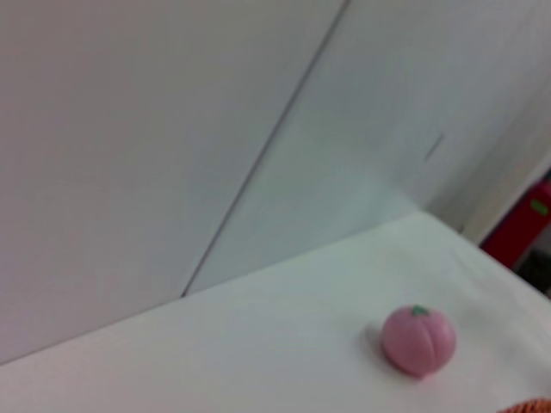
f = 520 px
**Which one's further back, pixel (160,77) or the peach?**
the peach

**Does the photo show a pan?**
no

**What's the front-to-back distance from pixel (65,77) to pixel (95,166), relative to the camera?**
about 5.2 cm

